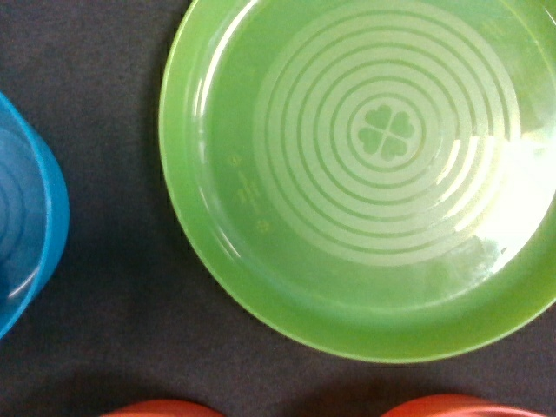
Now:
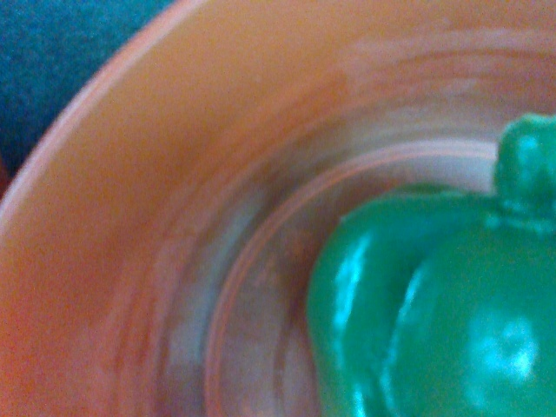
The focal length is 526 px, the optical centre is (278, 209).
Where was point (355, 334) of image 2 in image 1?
out of view
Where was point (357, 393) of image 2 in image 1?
out of view
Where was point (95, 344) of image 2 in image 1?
out of view
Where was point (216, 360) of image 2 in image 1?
out of view
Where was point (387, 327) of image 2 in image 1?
out of view
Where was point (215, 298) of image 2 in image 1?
out of view
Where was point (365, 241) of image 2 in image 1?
out of view
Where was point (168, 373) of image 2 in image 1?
out of view
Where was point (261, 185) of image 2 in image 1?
out of view
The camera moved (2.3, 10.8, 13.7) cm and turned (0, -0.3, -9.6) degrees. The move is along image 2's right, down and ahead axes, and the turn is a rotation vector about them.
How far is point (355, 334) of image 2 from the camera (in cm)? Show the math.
In image 1: out of view, so can't triangulate
Depth by eye ≈ 5.8 cm
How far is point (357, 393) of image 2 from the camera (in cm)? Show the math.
In image 1: out of view, so can't triangulate
Depth by eye ≈ 5.8 cm
